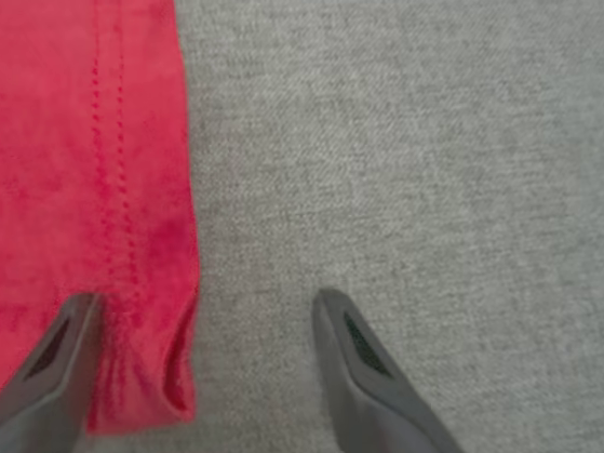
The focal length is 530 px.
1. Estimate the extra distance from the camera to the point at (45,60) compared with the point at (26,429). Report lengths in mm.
32
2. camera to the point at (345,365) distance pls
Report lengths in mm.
84
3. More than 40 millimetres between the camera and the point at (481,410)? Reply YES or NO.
YES
